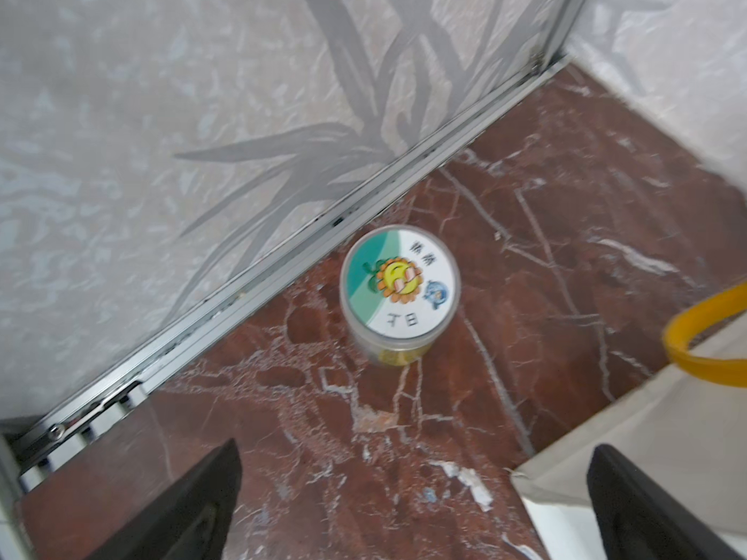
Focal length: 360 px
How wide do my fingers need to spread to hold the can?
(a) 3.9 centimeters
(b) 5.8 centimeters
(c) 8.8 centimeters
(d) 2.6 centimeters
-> c
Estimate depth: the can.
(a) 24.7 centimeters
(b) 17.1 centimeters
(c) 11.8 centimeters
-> a
